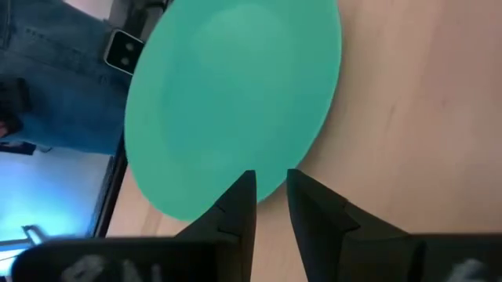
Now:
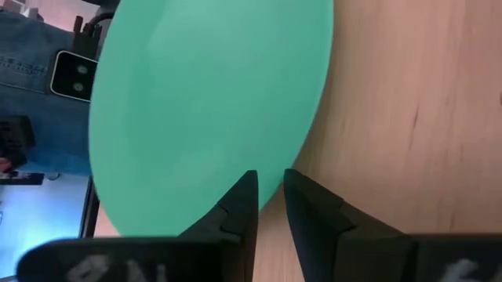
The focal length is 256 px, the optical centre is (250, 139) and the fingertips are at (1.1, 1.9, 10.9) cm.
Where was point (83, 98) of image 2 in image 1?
[127, 71]
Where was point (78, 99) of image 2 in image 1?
[123, 72]
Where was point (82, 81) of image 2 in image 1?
[129, 57]
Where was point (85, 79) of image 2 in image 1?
[131, 56]
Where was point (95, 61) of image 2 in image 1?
[141, 41]
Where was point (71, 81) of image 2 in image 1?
[120, 56]
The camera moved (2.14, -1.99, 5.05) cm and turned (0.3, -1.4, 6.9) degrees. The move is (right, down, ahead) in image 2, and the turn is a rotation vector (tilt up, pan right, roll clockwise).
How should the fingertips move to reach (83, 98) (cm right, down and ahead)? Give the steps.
Same point in image 1: (127, 71)
Lens distortion: small
With the camera's turn undone = (127, 71) rotated by (-0.3, 1.4, -6.9) degrees = (128, 88)
Disparity in x = 128 − 83 = 45 px
Pixels from centre = 128 − 250 = -122 px
Depth = (focal length × move right − pixels from centre × move ahead) ÷ disparity = (256 × 2.14 − (-122) × 5.05) ÷ 45 = (547.84 − (-616.1)) ÷ 45 = 1163.94 ÷ 45 = 25.9 cm
Right of the camera ≈ -17.1 cm
Down from the camera ≈ -4.2 cm
From the fingertips = (right, down, depth) − fingertips = (-17.1, -4.2, 25.9) − (1.1, 1.9, 10.9) = (-18.2, -6.1, 15.0) cm
Between the fingers? no
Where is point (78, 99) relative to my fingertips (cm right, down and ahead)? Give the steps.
Same point in image 1: (123, 72)
Lens distortion: small
With the camera's turn undone = (123, 72) rotated by (-0.3, 1.4, -6.9) degrees = (124, 89)
Disparity in x = 124 − 78 = 46 px
Pixels from centre = 124 − 250 = -126 px
Depth = (focal length × move right − pixels from centre × move ahead) ÷ disparity = (256 × 2.14 − (-126) × 5.05) ÷ 46 = (547.84 − (-636.3)) ÷ 46 = 1184.14 ÷ 46 = 25.7 cm
Right of the camera ≈ -17.5 cm
Down from the camera ≈ -4.1 cm
From the fingertips = (right, down, depth) − fingertips = (-17.5, -4.1, 25.7) − (1.1, 1.9, 10.9) = (-18.6, -6.0, 14.8) cm
Between the fingers? no
